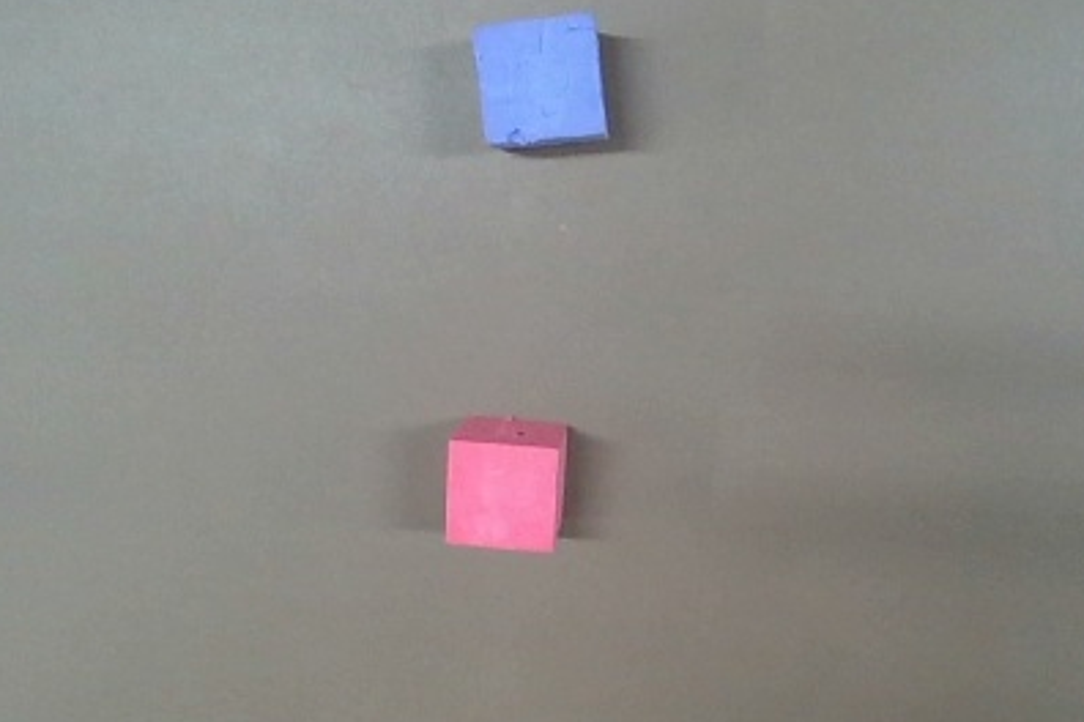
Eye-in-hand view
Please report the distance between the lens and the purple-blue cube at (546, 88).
53.4 centimeters

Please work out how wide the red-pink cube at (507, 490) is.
6.4 centimeters

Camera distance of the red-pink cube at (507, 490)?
57.6 centimeters

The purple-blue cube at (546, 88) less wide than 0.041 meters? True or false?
False

